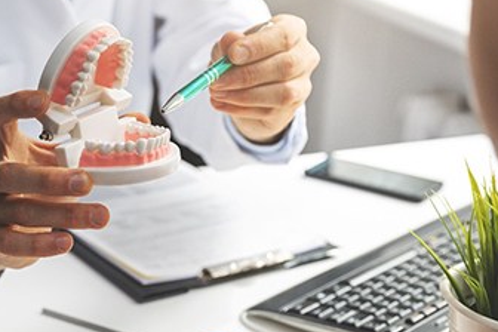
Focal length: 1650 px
### Which of the black smartphone or the computer keyboard is the shorter distance from the camera?
computer keyboard

### Looking at this photo, would you say the spot at pixel column 101, row 100 is nearer to the camera than the clipboard at pixel column 199, row 233?
yep

### Depth to the dental teeth model, please. In centimeters, please. Round it. Leave out the unit.
105

### Check if the spot at pixel column 95, row 39 is closer to camera than the spot at pixel column 86, row 295.
yep

### From where this photo was taken, how far away is the spot at pixel column 252, row 242 (centimeters)? Round it. Leave out the unit.
129

### Now find how far the black smartphone at pixel column 374, row 180 is from the clipboard at pixel column 199, row 233. In centimeters, please. Round it. Leave out the unit.
21

